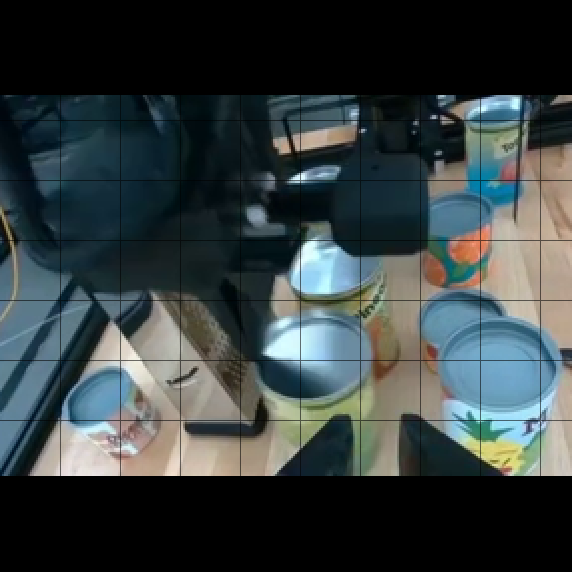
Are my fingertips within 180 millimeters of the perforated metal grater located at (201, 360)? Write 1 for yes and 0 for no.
0
